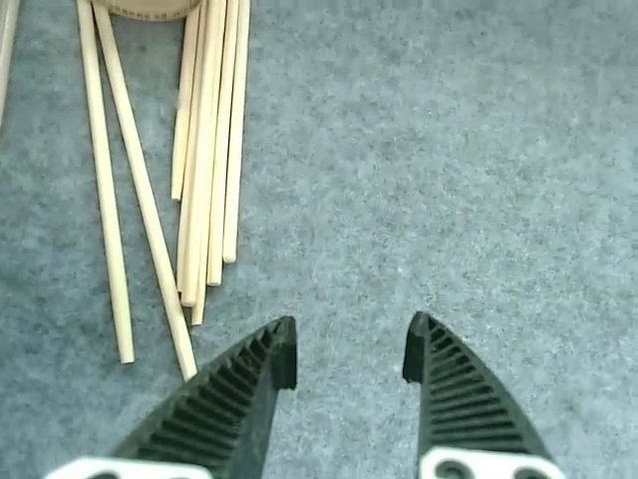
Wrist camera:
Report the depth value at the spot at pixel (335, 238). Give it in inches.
8 inches
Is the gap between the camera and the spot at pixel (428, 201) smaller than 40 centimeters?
Yes
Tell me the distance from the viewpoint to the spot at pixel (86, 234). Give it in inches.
7 inches
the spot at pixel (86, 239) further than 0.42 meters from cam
No
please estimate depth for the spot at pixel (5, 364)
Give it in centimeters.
15 centimeters
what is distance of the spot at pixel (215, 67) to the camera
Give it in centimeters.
20 centimeters
